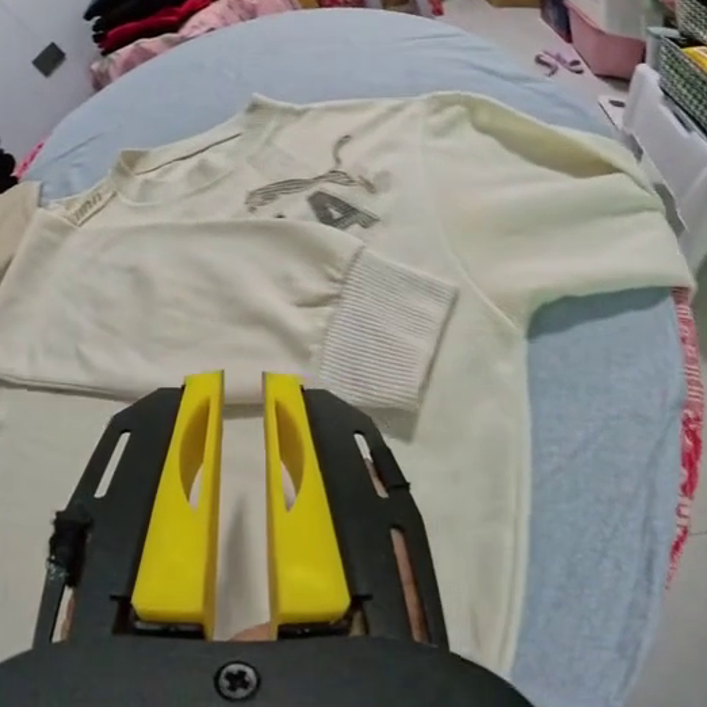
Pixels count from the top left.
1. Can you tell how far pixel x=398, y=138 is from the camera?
31.8 centimeters
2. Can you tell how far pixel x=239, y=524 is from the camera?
20.7 centimeters
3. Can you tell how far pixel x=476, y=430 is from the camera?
20.7 centimeters
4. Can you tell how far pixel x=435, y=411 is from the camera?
21.0 centimeters
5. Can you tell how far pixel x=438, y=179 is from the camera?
28.8 centimeters
